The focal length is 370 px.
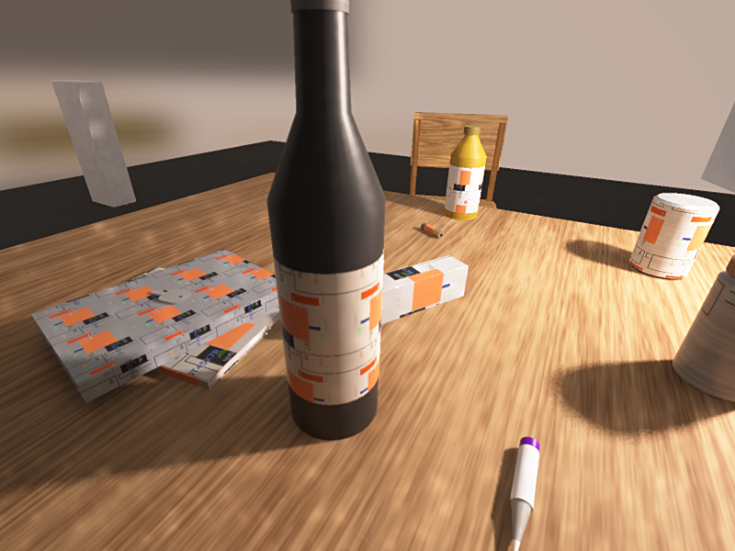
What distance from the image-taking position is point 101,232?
66.4cm

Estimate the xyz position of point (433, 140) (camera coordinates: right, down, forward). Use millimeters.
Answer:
(312, -639, 1759)

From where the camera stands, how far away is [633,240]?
2.212ft

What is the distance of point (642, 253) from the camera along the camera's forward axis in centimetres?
55.1

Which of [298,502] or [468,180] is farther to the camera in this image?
[468,180]

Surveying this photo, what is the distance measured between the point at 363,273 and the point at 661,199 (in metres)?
0.52

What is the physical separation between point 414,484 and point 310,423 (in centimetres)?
8.9

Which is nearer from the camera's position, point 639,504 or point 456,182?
point 639,504

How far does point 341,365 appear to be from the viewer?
0.26m

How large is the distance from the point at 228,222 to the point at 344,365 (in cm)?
55.1

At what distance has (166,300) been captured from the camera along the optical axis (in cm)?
40.7

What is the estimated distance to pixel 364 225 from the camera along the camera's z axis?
21.8 cm

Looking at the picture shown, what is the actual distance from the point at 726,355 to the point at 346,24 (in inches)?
15.66

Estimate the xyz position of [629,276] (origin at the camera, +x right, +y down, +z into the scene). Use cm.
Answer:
(38.8, 0.2, 54.8)

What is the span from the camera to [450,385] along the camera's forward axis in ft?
1.15

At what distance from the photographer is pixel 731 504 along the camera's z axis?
25.5 cm

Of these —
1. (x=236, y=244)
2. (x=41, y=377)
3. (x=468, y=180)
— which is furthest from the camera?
(x=468, y=180)

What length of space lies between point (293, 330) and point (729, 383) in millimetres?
378

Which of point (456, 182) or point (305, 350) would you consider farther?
point (456, 182)

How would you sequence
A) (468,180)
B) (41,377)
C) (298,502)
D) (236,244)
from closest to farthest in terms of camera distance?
1. (298,502)
2. (41,377)
3. (236,244)
4. (468,180)

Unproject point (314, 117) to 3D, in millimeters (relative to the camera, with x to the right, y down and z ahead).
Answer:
(-29, -86, 202)

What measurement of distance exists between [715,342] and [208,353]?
465mm

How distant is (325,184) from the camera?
8.06 inches
